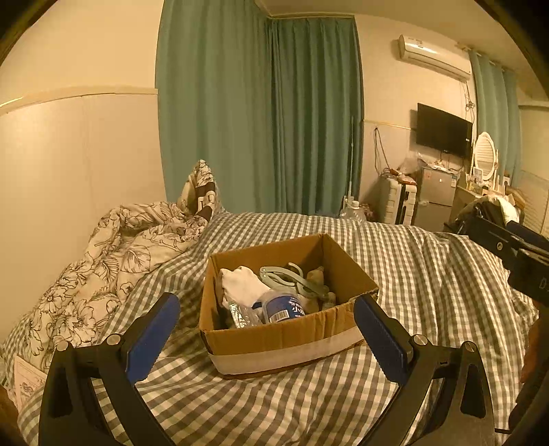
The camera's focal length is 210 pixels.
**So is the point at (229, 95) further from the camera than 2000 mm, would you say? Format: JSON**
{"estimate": false}

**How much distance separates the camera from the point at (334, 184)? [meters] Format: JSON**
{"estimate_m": 2.186}

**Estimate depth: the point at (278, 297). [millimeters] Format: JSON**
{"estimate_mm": 312}

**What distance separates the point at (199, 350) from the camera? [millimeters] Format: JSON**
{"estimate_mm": 275}

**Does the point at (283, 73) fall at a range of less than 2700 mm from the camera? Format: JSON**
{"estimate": true}

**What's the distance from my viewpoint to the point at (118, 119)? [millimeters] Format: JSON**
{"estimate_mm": 472}

